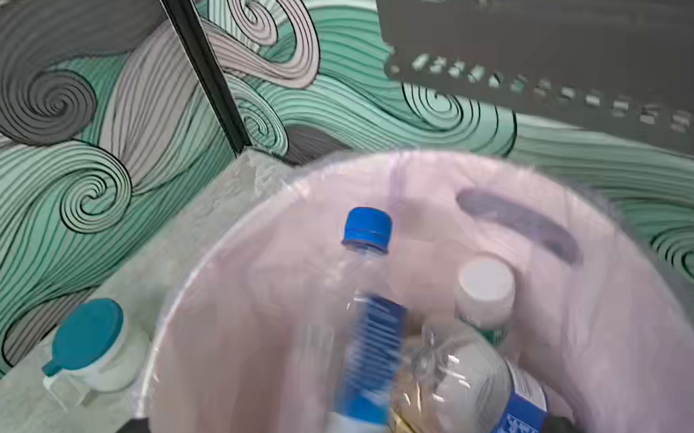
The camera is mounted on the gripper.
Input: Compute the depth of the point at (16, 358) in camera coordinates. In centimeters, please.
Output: ~69.7 centimeters
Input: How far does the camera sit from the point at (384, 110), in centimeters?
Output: ~58.9 centimeters
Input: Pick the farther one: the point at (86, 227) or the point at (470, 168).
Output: The point at (86, 227)
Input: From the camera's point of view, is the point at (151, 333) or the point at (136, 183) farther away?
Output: The point at (136, 183)
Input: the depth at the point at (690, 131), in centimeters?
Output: ~21.2 centimeters
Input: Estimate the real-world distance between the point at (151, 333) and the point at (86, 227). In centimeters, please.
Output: ~21.1 centimeters
